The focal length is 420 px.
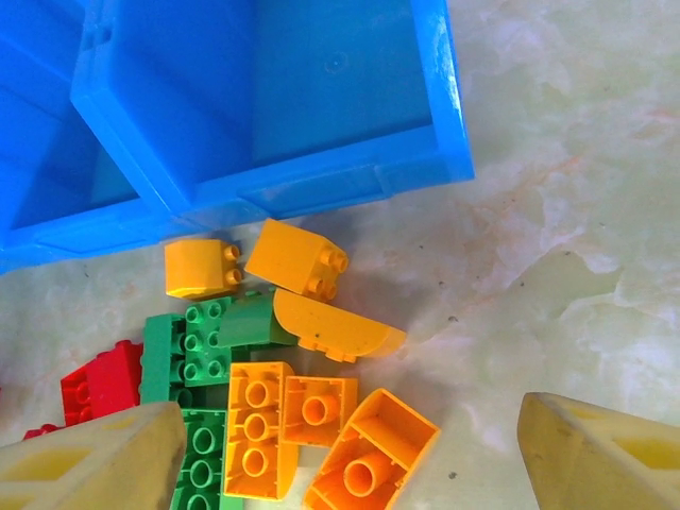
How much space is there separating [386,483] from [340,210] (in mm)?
145

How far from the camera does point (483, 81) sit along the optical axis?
23.5 cm

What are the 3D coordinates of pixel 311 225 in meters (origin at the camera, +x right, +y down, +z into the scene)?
(-0.019, -0.018, 0.252)

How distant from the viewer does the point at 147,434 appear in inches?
3.09

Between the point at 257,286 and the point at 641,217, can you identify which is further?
the point at 257,286

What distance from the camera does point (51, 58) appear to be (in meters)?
0.314

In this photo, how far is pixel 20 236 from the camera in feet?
0.872

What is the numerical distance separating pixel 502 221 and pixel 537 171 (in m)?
0.031

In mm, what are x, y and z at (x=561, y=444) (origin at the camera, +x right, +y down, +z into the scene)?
(40, 35, 75)

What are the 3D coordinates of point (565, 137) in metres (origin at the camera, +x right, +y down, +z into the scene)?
(0.114, -0.060, 0.210)

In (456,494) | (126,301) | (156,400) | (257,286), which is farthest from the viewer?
(126,301)

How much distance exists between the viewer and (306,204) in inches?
8.70

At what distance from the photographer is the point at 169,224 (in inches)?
9.36

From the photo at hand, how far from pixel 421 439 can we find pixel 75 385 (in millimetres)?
221

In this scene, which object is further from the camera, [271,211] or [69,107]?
[69,107]

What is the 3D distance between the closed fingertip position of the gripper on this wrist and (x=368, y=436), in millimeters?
84

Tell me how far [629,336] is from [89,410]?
0.295m

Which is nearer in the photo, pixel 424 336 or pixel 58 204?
pixel 424 336

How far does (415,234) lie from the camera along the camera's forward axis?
226 millimetres

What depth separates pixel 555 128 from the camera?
0.213 metres

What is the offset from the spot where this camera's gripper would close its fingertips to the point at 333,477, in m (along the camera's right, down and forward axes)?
(-0.006, 0.057, 0.080)

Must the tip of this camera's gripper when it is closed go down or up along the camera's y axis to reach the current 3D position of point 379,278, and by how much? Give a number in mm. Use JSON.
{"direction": "up", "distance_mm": 24}

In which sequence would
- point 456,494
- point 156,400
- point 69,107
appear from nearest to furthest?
point 456,494 → point 156,400 → point 69,107

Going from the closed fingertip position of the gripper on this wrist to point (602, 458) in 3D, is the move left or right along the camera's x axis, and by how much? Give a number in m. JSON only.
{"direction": "right", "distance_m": 0.039}

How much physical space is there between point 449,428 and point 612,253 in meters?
0.111

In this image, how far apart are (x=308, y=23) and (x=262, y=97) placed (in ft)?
0.204

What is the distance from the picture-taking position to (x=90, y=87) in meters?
0.179
